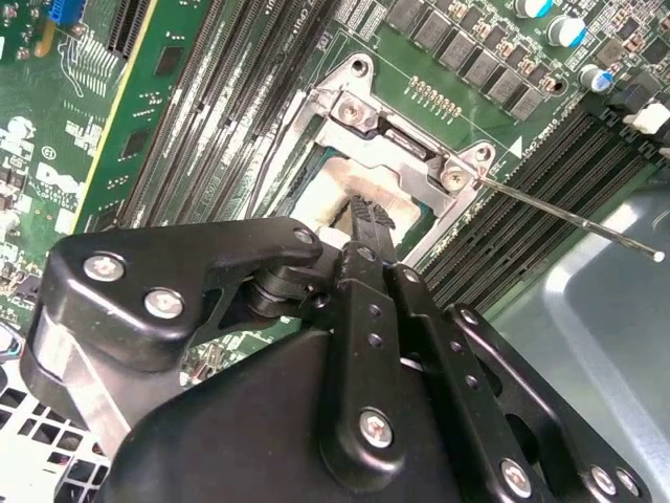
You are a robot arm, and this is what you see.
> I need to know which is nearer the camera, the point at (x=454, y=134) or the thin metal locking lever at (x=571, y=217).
the thin metal locking lever at (x=571, y=217)
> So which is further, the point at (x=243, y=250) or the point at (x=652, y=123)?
the point at (x=652, y=123)
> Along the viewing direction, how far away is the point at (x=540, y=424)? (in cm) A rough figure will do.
9 centimetres
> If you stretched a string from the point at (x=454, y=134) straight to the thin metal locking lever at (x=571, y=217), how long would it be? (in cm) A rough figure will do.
5 centimetres
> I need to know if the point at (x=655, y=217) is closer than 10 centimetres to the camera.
no
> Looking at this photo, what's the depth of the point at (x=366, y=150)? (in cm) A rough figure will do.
15 centimetres
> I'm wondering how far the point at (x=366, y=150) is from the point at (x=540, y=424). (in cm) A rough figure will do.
10 centimetres
